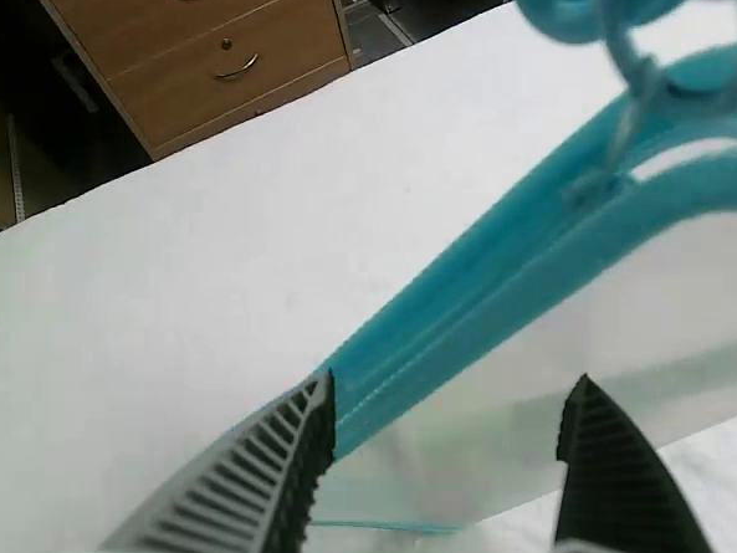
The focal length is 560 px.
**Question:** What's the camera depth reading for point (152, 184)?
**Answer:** 14.1 inches.

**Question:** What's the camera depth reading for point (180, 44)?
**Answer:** 41.0 inches.

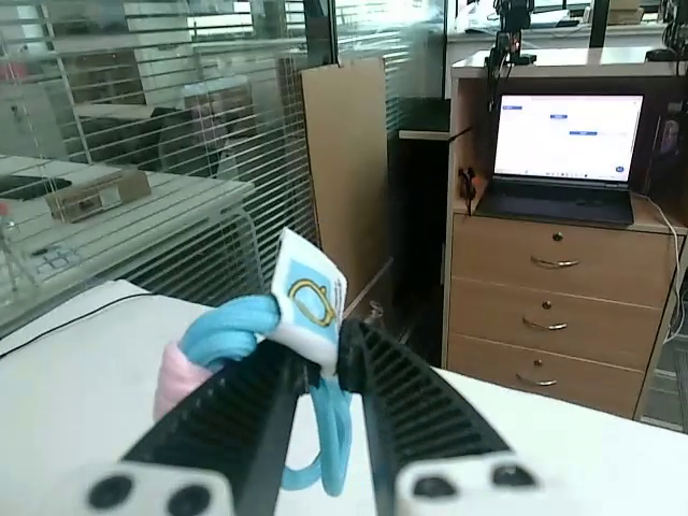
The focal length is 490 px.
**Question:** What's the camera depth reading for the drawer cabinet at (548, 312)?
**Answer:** 49.3 inches.

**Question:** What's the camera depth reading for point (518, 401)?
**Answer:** 19.9 inches.

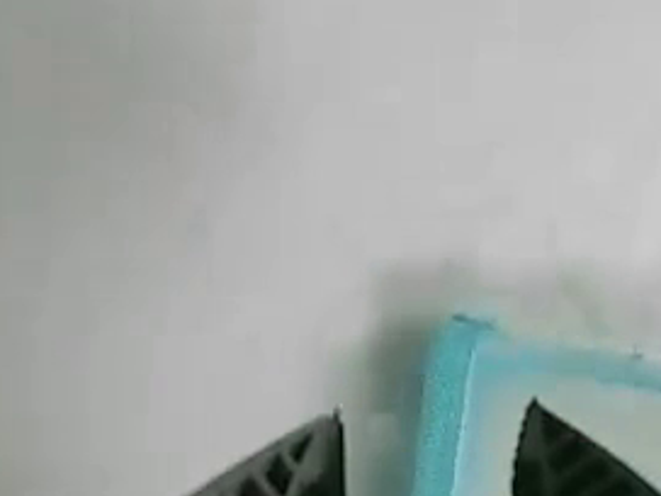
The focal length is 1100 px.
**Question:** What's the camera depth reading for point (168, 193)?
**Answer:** 10.2 inches.

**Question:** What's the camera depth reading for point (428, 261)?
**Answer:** 10.1 inches.

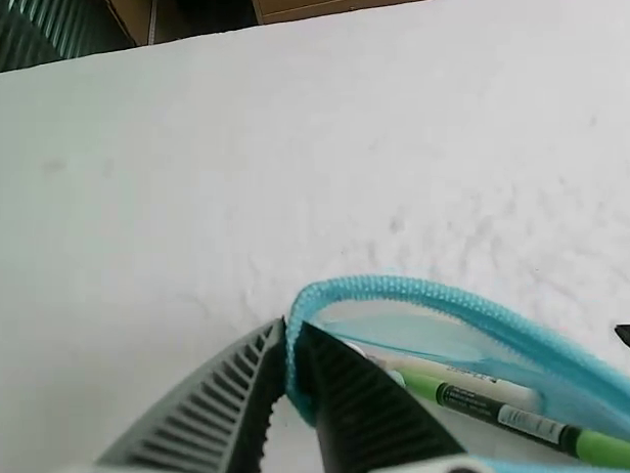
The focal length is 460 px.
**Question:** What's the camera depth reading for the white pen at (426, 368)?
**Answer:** 9.0 inches.

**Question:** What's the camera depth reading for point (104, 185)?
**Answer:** 14.2 inches.

